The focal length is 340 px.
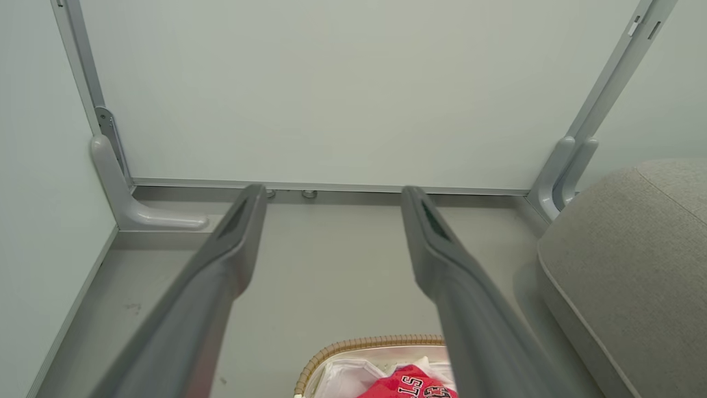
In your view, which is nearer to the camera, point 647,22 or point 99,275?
point 99,275

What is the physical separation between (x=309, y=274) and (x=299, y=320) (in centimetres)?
9.9

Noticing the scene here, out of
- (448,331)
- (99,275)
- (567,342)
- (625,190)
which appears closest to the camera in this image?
(448,331)

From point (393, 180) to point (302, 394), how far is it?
51.9cm

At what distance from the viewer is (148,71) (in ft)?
1.737

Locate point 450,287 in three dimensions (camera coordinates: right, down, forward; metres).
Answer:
(0.022, 0.020, 0.078)

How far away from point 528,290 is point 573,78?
45.1 centimetres

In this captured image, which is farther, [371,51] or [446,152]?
[446,152]

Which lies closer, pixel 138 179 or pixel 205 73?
pixel 205 73

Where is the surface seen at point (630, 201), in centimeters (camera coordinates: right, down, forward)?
(39.8, 0.3, 49.8)

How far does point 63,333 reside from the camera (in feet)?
1.374

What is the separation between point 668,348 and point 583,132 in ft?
1.712

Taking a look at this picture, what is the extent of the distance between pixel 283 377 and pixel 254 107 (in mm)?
464

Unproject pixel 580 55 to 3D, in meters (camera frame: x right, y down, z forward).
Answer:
(0.451, -0.285, 0.666)

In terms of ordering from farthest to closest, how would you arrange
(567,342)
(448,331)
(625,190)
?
(567,342), (625,190), (448,331)

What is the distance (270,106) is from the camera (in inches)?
24.18

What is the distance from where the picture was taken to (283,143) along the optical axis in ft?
2.206

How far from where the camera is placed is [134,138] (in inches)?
23.77

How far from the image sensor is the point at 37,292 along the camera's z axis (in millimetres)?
365

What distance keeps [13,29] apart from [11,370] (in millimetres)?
370

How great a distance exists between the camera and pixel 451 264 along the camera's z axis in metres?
0.081

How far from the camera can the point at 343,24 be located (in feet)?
1.785

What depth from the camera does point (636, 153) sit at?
0.872 meters
